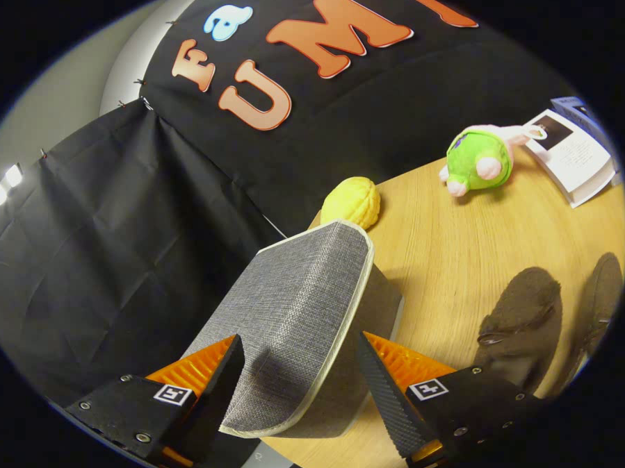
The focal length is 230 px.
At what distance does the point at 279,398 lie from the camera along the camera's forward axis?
0.384 feet

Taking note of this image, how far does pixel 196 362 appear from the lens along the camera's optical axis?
9.4 cm

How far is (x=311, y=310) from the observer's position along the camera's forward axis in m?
0.163

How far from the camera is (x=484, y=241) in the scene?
0.267 meters

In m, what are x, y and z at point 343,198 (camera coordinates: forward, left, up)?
(0.519, -0.071, 0.093)

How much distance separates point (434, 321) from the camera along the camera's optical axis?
0.240 metres

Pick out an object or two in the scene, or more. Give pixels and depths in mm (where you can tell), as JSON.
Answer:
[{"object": "bench", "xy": [473, 241], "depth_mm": 284}, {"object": "square black-and-white coded marker", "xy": [173, 394]}, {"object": "white booklet", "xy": [571, 158]}]

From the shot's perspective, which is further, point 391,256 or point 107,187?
point 107,187

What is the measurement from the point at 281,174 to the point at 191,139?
0.569 m

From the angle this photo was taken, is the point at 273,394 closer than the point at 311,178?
Yes

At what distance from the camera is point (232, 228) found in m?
0.999

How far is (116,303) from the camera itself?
0.587 m

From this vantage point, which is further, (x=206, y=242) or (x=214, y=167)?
(x=214, y=167)

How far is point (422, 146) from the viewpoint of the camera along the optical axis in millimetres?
595

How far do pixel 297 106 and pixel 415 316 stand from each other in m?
0.769

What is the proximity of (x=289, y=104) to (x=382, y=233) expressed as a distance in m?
0.593

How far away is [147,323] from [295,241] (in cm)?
81.6

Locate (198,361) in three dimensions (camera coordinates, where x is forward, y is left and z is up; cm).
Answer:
(9.6, 6.3, -8.2)
